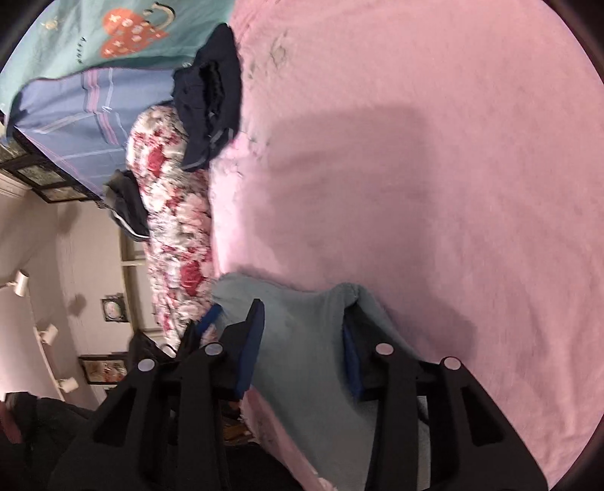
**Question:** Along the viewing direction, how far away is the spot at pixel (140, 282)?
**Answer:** 2618 mm.

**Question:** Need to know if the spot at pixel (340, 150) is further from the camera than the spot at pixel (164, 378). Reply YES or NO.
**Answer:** YES.

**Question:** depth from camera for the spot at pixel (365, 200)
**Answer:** 124 mm.

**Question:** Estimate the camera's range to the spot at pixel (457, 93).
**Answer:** 65 mm.

